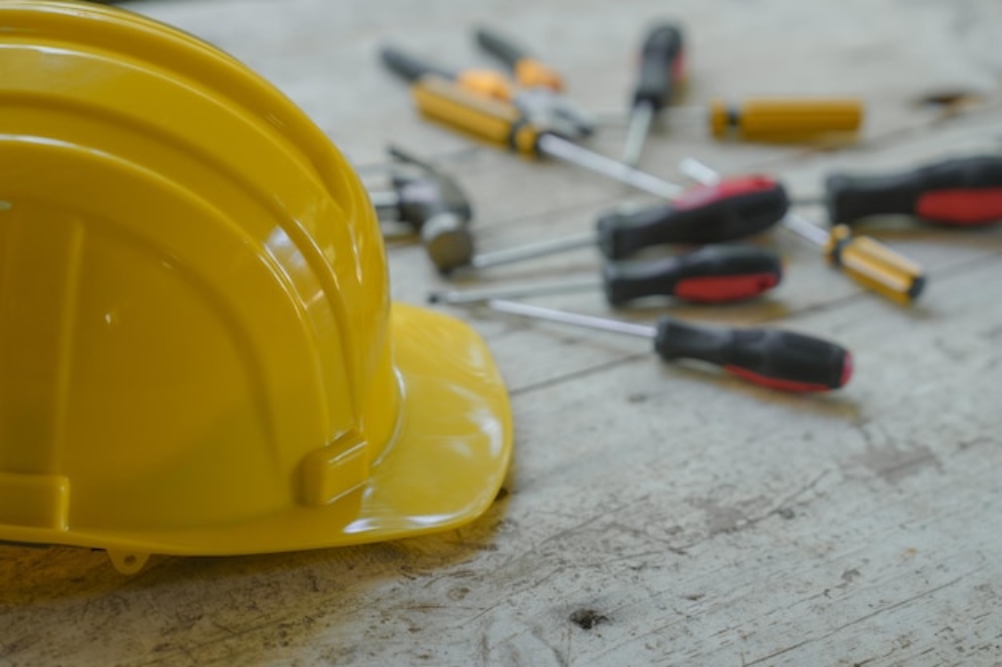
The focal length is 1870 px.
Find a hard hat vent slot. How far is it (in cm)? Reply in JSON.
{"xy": [335, 469], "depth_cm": 82.0}
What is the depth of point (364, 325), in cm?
81.9
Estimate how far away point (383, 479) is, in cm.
84.7
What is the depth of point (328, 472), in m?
0.818
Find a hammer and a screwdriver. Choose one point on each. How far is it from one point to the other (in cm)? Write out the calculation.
Hammer: at (429, 211), depth ≈ 103.5 cm
Screwdriver: at (724, 347), depth ≈ 93.1 cm
Difference across the image ≈ 16.8 cm
Depth difference = 103.5 - 93.1 = 10.4 cm
Straight-line distance = √(difference across the image² + depth difference²) = √(16.8² + 10.4²) = 19.8 cm
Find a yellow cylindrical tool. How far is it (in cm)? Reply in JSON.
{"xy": [785, 119], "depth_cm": 115.9}
